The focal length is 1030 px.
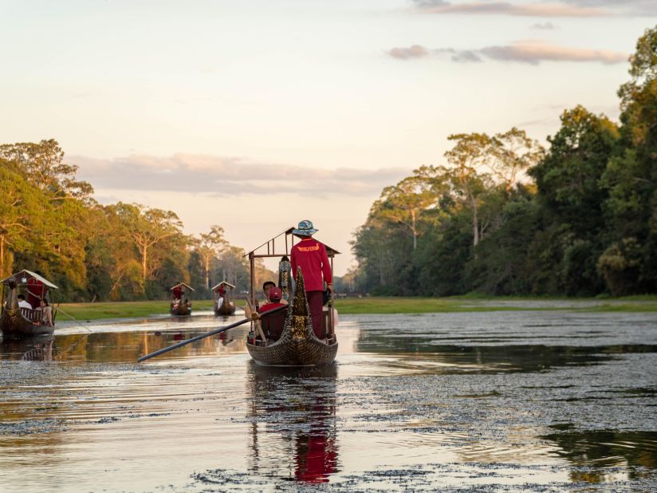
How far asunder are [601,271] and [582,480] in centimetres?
6827

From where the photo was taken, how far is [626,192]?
7375 centimetres

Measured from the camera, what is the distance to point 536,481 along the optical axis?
801cm

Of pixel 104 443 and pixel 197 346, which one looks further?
pixel 197 346

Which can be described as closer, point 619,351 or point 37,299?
point 619,351

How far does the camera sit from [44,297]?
124 ft

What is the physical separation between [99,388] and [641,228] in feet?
205

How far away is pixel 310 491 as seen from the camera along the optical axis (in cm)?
773

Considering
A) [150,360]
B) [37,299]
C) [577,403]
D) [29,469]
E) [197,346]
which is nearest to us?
[29,469]

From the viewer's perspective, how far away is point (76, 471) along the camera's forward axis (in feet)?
28.1

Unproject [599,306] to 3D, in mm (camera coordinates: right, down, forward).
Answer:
(15992, 3557, 60982)

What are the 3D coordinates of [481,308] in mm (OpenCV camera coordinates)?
(9746, 3945, 65908)

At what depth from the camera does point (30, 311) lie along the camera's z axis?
115ft

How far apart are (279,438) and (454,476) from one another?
8.37 feet

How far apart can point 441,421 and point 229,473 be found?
12.2 feet

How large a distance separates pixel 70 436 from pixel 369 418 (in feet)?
11.1

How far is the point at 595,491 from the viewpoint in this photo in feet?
25.1

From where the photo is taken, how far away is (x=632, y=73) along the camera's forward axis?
2830 inches

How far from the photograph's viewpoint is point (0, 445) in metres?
9.96

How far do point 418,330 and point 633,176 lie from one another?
132ft

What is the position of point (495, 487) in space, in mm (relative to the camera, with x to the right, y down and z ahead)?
(1256, 1814, 7766)

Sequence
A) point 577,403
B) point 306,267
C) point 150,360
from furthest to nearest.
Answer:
point 150,360
point 306,267
point 577,403

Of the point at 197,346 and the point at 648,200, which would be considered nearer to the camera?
the point at 197,346
